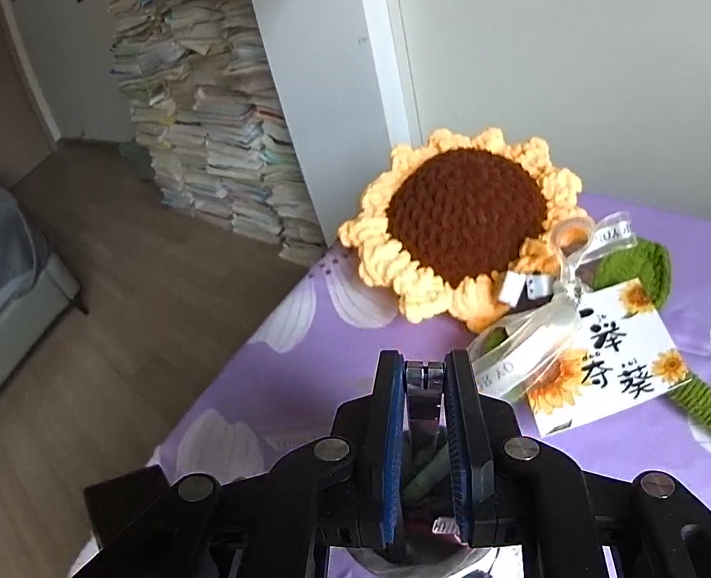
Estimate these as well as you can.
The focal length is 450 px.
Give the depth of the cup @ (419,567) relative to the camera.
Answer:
14.5 centimetres
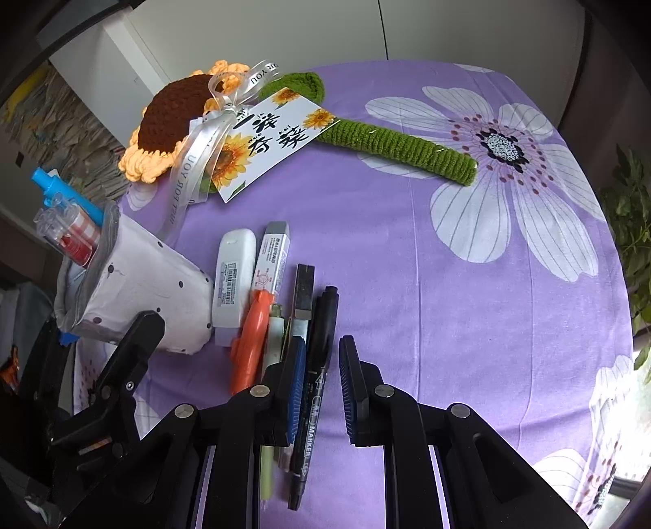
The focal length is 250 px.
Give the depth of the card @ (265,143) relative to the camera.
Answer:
17.6 centimetres
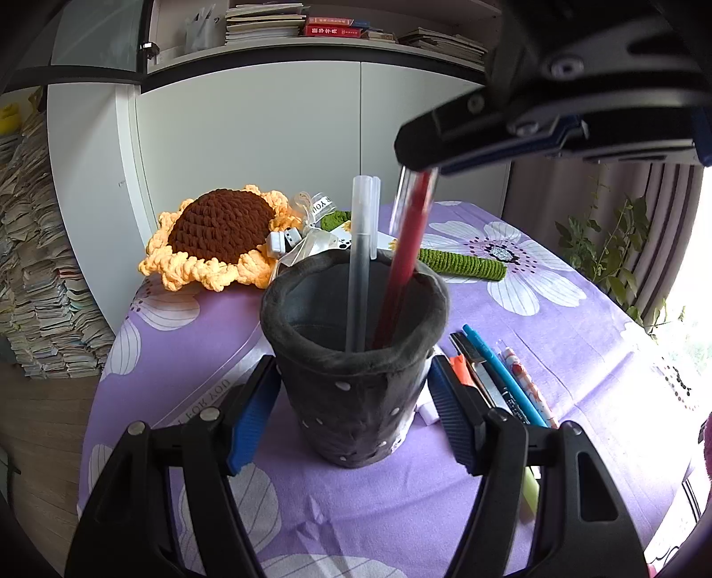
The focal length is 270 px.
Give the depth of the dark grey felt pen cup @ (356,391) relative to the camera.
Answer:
8.0 centimetres
